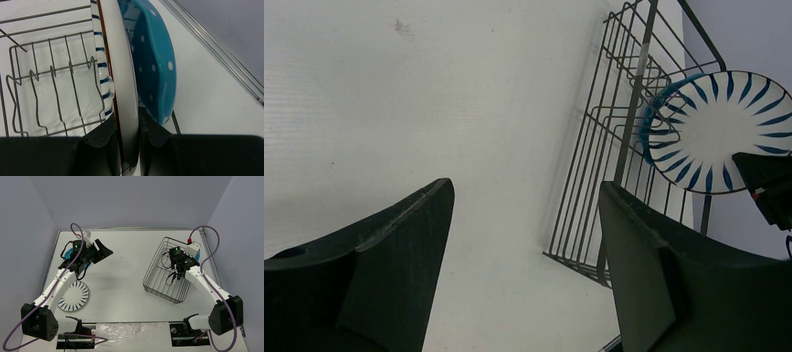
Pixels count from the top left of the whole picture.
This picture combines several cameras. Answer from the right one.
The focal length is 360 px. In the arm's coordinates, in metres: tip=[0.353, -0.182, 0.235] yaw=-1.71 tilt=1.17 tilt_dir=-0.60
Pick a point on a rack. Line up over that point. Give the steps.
Rack: at (635, 103)
Where the gripper would land: (351, 181)
Offset right in the image: about 0.260 m
Offset up in the image: about 0.089 m
Image right, in the arm's axes = (cos(yaw), sin(yaw)) = (cos(-1.71), sin(-1.71)) = (-0.139, -0.990)
Image up, in the arm's axes = (-sin(yaw), cos(yaw)) = (0.990, -0.139)
Move = offset right * image right + offset up * image up = 0.260 * (-0.139, -0.990) + 0.089 * (0.990, -0.139) = (0.052, -0.270) m
New position = tip + move = (0.353, -0.182) + (0.052, -0.270) = (0.405, -0.452) m
Length of the move = sqrt(0.052^2 + (-0.270)^2) = 0.275 m
Already lined up (within 0.02 m)? 0.275 >= 0.02, so no
